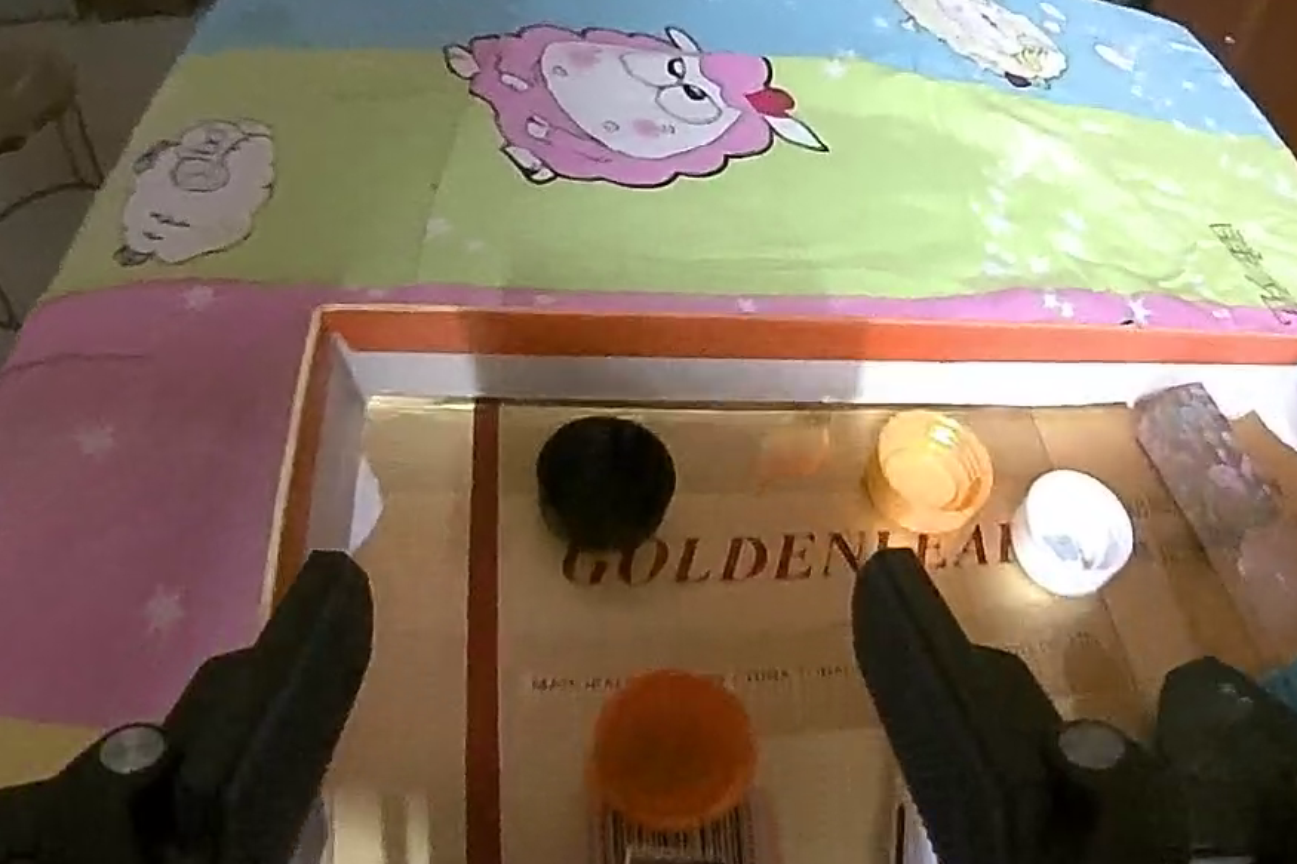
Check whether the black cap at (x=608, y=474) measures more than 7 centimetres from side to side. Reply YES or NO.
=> NO.
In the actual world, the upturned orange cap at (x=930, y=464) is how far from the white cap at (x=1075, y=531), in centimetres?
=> 4.1
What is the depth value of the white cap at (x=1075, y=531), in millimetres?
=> 198
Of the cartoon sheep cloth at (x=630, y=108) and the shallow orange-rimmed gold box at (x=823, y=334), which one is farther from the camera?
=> cartoon sheep cloth
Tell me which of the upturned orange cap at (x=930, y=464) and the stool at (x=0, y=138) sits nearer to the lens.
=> upturned orange cap
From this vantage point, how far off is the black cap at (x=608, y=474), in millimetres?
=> 196
